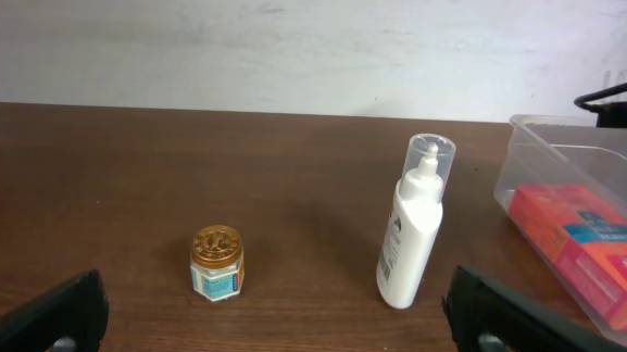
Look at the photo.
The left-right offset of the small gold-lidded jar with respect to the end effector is 4.7 centimeters left.
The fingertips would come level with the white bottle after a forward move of 12.9 centimeters.
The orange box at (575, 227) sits 32.0 centimeters from the gripper's fingertips.
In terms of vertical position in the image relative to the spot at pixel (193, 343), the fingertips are further up.
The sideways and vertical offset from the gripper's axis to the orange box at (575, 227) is 24.9 centimeters right and 10.7 centimeters down.
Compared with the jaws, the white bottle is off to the right.
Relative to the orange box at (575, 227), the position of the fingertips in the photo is lower.
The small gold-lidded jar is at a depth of 26.6 centimeters.
